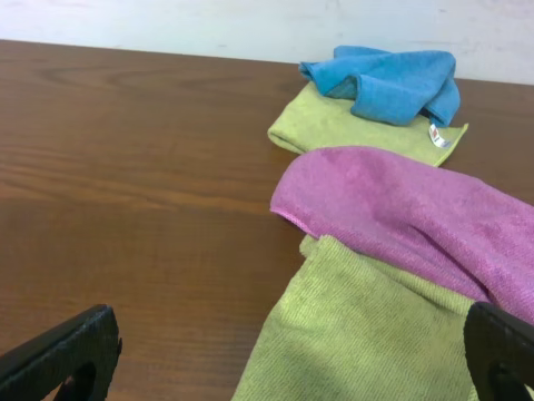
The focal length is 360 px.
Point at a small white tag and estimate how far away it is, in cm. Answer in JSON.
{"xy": [443, 144], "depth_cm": 42.7}
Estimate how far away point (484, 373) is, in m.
0.09
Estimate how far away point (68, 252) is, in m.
0.28
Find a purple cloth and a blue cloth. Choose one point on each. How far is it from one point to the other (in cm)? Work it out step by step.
Purple cloth: pixel (414, 213), depth ≈ 26.6 cm
Blue cloth: pixel (398, 84), depth ≈ 44.5 cm
Difference across the image ≈ 15.9 cm
Depth difference = 44.5 - 26.6 = 17.9 cm
Straight-line distance = sqrt(difference across the image^2 + depth difference^2) = sqrt(15.9^2 + 17.9^2) = 23.9 cm
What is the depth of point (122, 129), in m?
0.41
